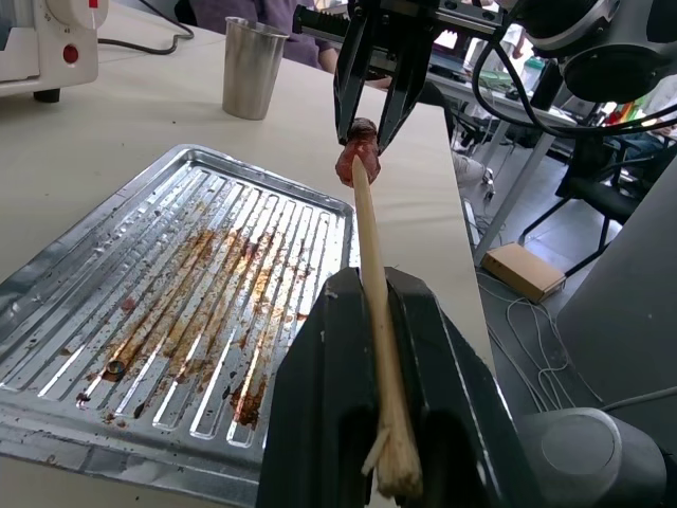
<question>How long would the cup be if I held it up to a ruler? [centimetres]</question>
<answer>Physically, the cup is about 10.1 cm in length.</answer>
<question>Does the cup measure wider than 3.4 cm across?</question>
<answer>yes</answer>
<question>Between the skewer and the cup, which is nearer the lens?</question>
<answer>Between the cup and the skewer, the one closer to the camera is the skewer.</answer>
